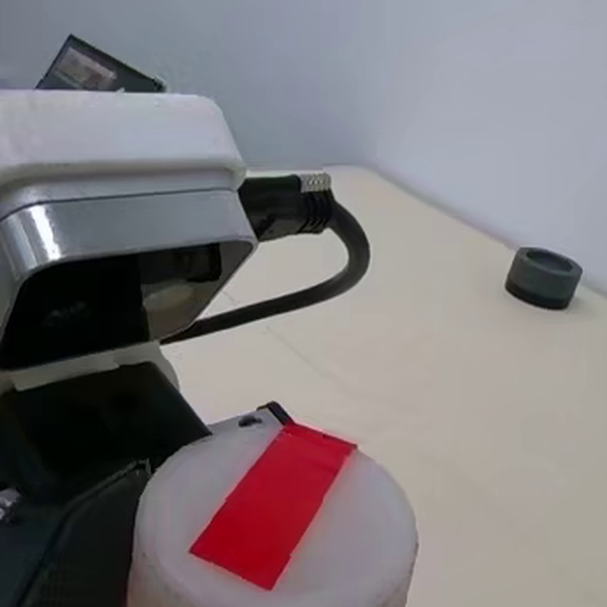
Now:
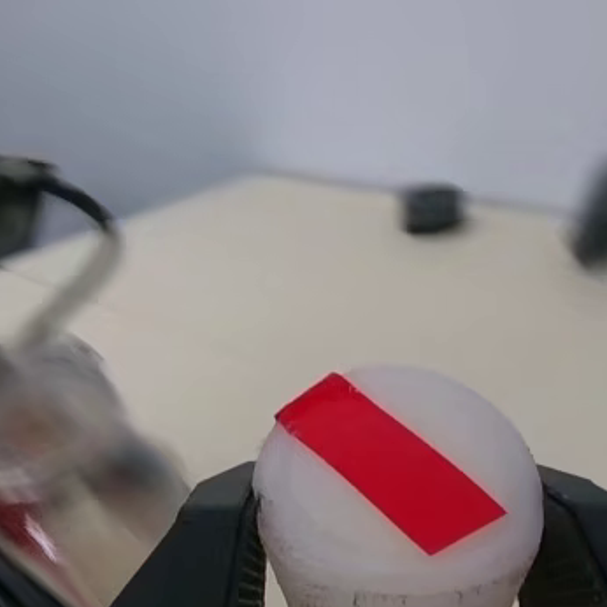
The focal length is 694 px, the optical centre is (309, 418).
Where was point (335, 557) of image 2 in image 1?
moved
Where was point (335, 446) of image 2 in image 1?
moved
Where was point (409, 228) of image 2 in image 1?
[515, 290]
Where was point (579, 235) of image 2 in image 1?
out of view
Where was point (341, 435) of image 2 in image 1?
moved
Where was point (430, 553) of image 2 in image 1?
moved
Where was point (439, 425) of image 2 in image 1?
moved
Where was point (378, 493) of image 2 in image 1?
moved
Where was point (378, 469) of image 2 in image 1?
moved
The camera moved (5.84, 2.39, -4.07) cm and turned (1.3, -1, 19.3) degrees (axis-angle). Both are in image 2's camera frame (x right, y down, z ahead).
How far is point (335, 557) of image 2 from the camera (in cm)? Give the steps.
Same point in image 1: it moved, so can't triangulate
Estimated depth ≈ 7.5 cm
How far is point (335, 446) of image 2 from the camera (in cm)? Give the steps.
Same point in image 1: it moved, so can't triangulate
Estimated depth ≈ 8.3 cm
